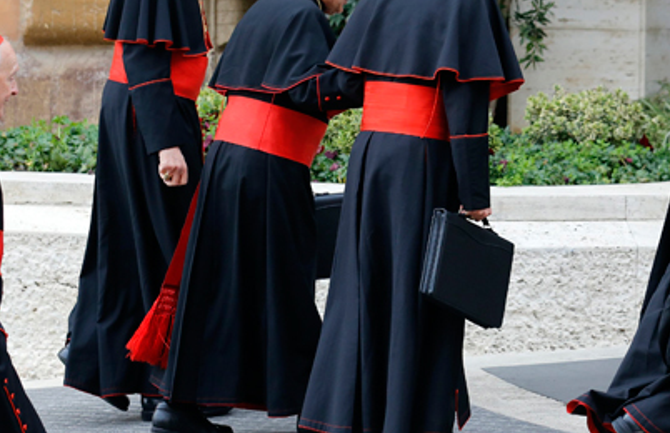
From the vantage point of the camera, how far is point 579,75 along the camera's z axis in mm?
19498

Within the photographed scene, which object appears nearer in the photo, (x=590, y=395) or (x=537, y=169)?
(x=590, y=395)

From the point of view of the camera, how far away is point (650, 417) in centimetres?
852

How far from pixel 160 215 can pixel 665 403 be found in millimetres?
3293

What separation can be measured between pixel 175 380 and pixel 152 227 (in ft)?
3.40

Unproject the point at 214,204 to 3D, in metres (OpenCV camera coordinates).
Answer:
(-0.47, -0.05, 10.87)

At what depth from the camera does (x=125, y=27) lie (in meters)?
11.1

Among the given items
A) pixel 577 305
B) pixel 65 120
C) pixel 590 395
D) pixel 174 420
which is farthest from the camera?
pixel 65 120

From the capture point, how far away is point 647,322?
9098 mm

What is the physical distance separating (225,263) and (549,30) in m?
8.91

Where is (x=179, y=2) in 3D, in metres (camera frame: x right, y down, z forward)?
(-0.62, -0.85, 11.18)

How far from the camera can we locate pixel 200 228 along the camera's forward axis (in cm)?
1081

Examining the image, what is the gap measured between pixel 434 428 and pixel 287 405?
1007 millimetres

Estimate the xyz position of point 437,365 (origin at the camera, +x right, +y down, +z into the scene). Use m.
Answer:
(0.36, 0.52, 9.78)

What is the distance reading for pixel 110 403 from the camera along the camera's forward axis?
11.8 meters

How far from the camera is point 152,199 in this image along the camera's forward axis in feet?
37.1

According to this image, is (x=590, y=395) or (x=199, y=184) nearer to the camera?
(x=590, y=395)

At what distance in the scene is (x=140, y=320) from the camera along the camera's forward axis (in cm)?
1152

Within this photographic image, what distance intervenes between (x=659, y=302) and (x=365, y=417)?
1.24 m

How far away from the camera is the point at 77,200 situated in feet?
48.9

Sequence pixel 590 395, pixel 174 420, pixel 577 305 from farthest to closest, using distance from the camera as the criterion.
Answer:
1. pixel 577 305
2. pixel 174 420
3. pixel 590 395

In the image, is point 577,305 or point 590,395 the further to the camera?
point 577,305

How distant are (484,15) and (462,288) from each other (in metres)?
0.99
